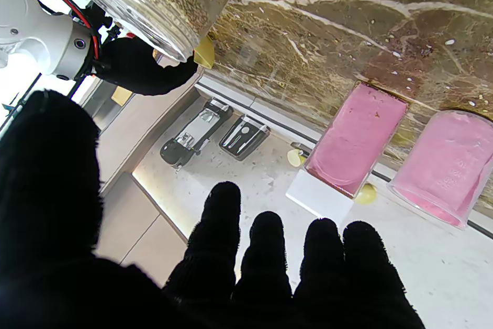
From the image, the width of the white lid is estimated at three centimetres.
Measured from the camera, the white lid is twenty-six centimetres away.
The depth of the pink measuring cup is twenty-one centimetres.
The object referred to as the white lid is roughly six centimetres long.
